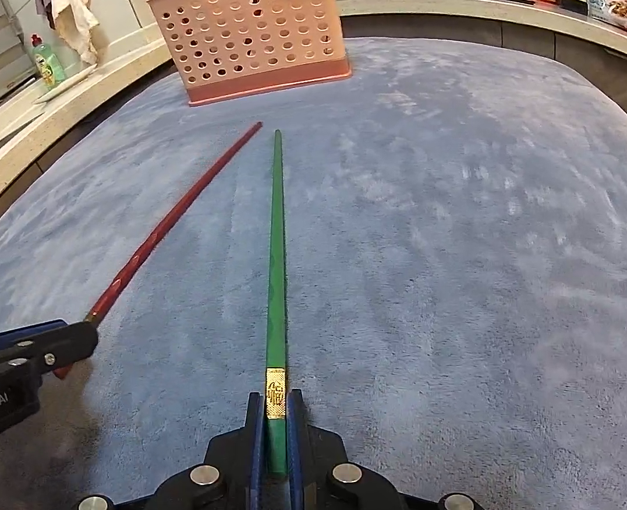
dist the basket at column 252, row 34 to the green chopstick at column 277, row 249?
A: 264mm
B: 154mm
A

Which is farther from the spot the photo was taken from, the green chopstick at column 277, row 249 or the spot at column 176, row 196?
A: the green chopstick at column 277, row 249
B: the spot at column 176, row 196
B

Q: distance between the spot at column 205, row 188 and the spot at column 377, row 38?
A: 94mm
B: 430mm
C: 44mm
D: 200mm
B

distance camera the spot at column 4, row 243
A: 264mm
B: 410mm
A

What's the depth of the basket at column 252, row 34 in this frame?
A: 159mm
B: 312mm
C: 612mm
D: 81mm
B

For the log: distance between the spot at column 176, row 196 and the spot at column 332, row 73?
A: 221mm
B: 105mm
A

